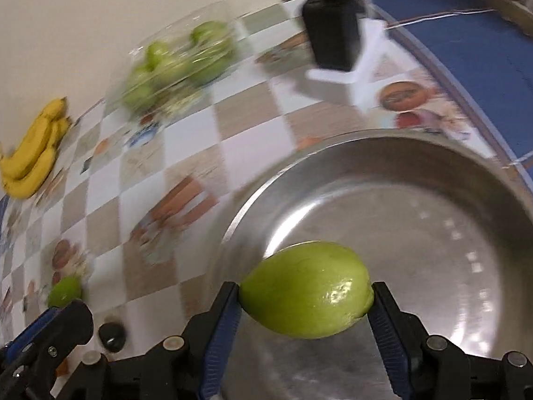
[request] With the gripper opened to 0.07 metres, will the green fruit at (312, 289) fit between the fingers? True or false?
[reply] True.
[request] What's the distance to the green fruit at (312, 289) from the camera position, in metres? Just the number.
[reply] 0.095
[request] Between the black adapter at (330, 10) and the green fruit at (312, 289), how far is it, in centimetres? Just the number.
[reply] 19.0
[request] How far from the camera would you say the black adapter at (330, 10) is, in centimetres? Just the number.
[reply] 17.0
